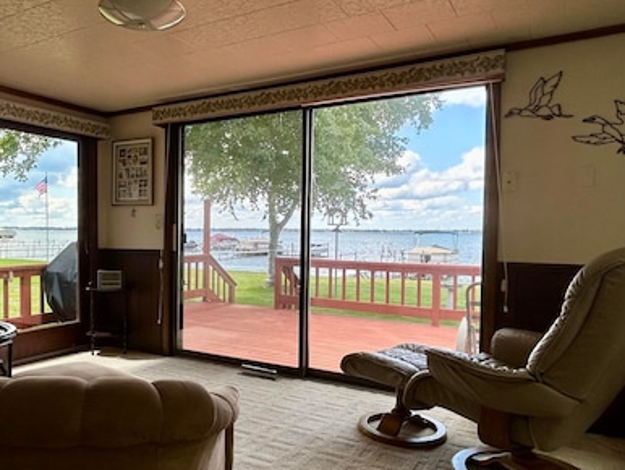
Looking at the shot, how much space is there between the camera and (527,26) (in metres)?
3.13

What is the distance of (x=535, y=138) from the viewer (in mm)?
3369

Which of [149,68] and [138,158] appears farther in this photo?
[138,158]

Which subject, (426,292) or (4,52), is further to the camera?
(426,292)

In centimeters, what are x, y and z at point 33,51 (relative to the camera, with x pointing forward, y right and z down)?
(310, -183, -121)

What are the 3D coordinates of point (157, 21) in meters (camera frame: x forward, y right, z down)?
(2.35, -0.74, -1.01)

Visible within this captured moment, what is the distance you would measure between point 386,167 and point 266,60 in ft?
5.46

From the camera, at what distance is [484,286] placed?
11.3ft

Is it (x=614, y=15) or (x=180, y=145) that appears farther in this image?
(x=180, y=145)

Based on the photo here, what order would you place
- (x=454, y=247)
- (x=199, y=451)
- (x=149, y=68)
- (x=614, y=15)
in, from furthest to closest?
(x=454, y=247)
(x=149, y=68)
(x=614, y=15)
(x=199, y=451)

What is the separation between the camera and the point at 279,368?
4106 mm

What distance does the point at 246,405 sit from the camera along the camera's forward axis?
3.27 metres

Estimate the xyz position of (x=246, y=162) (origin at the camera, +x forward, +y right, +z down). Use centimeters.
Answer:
(452, -61, -65)

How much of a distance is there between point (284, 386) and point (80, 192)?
274 cm

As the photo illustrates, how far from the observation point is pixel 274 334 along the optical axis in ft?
16.4

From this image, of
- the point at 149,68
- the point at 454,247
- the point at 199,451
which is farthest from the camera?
the point at 454,247

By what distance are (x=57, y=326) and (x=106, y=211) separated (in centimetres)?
123

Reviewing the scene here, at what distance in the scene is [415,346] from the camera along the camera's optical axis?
10.6 feet

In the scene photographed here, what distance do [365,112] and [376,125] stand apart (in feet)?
0.67

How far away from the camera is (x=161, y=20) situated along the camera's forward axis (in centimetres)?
234

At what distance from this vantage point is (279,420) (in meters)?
3.04

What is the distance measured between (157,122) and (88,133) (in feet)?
2.41

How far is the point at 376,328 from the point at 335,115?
238 centimetres
